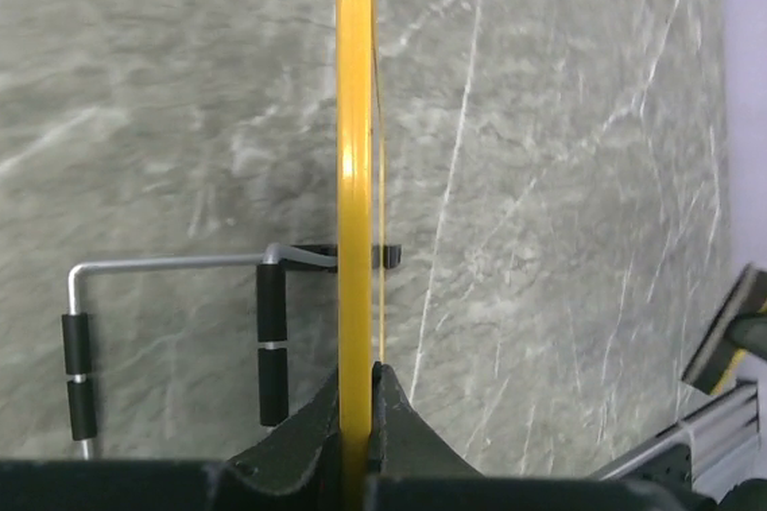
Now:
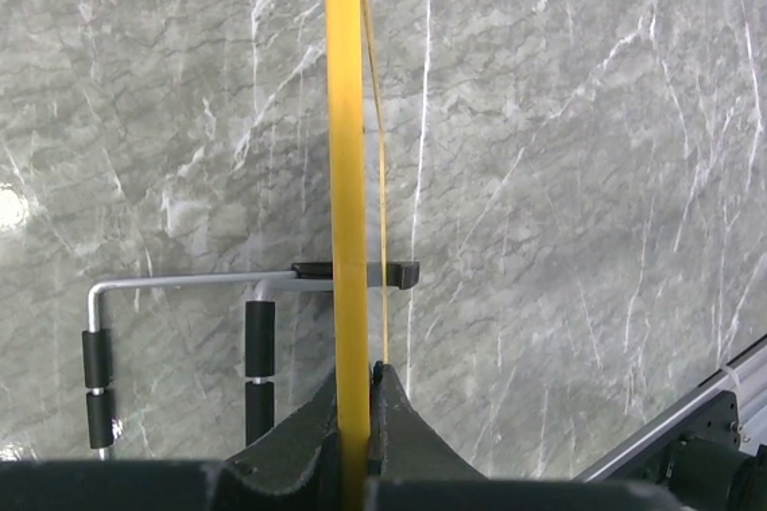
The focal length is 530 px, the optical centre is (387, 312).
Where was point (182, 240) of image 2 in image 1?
[244, 182]
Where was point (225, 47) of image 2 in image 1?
[310, 28]
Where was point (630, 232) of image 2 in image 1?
[613, 275]
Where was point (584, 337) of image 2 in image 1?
[569, 362]
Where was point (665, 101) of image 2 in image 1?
[648, 170]
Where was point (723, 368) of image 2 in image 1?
[679, 423]
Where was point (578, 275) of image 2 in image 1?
[569, 303]
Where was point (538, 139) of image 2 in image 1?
[547, 174]
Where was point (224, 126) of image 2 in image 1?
[298, 92]
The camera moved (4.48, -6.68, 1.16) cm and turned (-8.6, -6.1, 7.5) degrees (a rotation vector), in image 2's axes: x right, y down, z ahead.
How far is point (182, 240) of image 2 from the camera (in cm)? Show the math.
Match in image 1: (244, 182)
Lens distortion: small
Corrected for the turn = (244, 182) rotated by (8.6, 6.1, -7.5) degrees = (277, 115)
Disparity in y = 115 - 240 = -125 px
Pixels from centre = 115 - 312 = -197 px
Depth = (focal length * move down - pixels from centre * move ahead) / disparity = (530 * (-6.68) - (-197) * 1.16) / (-125) = (-3540.4 - (-228.52)) / (-125) = -3311.88 / (-125) = 26.5 cm
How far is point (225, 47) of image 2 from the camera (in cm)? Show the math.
Match in image 1: (310, 28)
Lens distortion: small
Corrected for the turn = (310, 28) rotated by (8.6, 6.1, -7.5) degrees = (317, -69)
Disparity in y = -69 - 47 = -116 px
Pixels from centre = -69 - 312 = -381 px
Depth = (focal length * move down - pixels from centre * move ahead) / disparity = (530 * (-6.68) - (-381) * 1.16) / (-116) = (-3540.4 - (-441.96)) / (-116) = -3098.44 / (-116) = 26.7 cm
